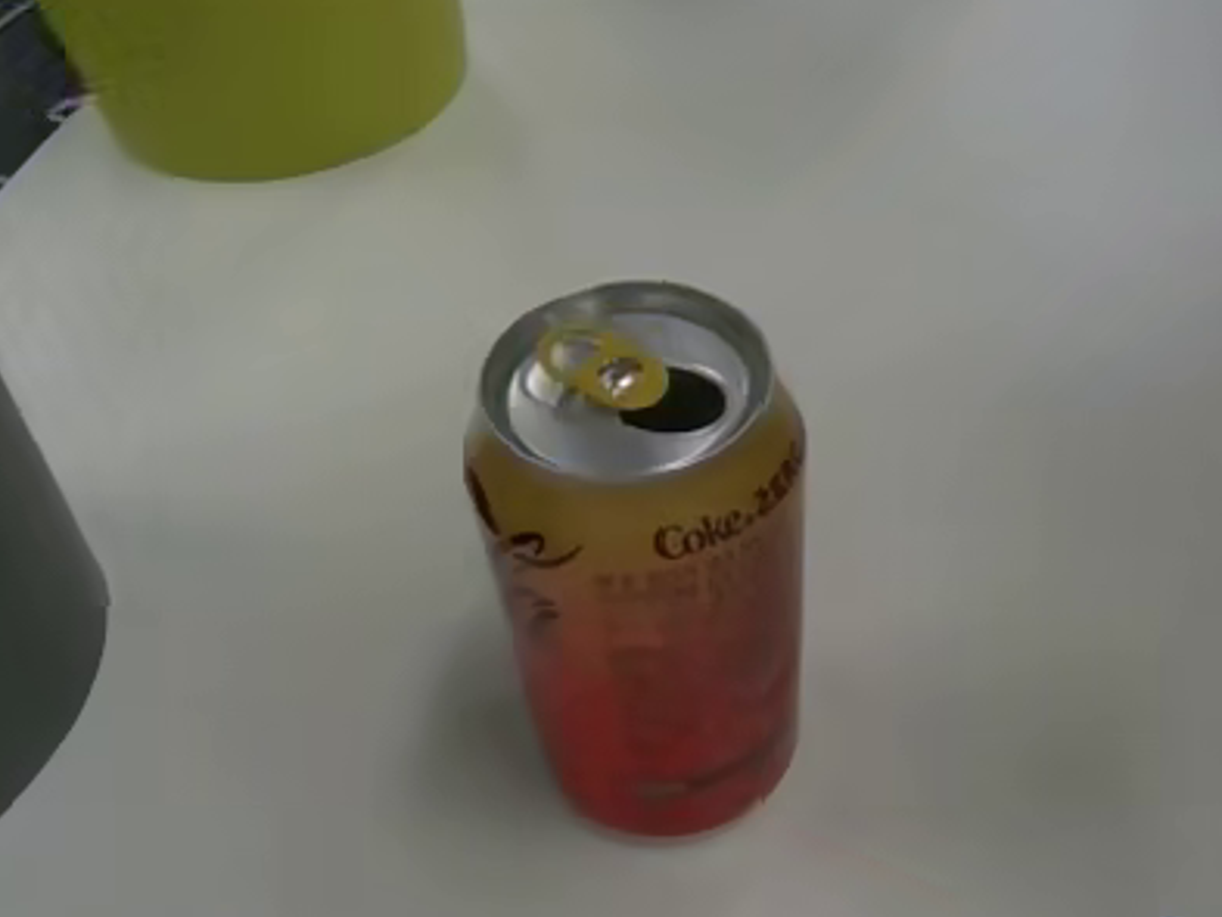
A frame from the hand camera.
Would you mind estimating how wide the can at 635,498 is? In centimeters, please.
6.1 cm.

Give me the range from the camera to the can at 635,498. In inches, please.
8.3 in.

